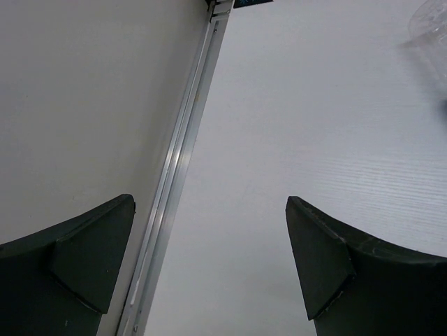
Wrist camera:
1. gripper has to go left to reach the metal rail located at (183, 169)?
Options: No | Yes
Yes
